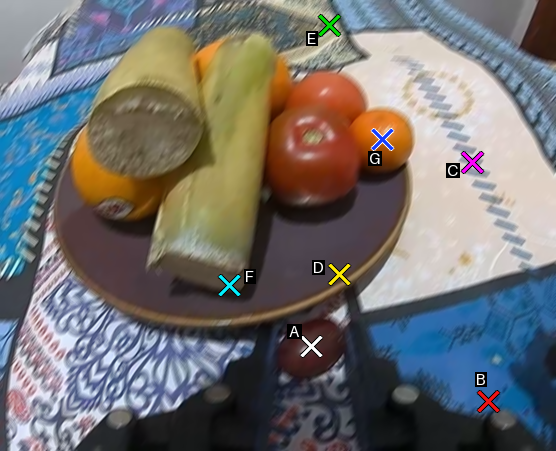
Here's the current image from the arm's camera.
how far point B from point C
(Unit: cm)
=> approx 14.6 cm
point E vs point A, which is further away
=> Probably point E.
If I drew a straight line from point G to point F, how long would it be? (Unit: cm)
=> About 10.2 cm, straight-line.
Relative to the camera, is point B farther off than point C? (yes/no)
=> no
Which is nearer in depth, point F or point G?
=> The closer one is point F.
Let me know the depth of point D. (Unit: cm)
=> About 12.3 cm.
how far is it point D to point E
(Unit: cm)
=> The distance is about 31.2 cm.
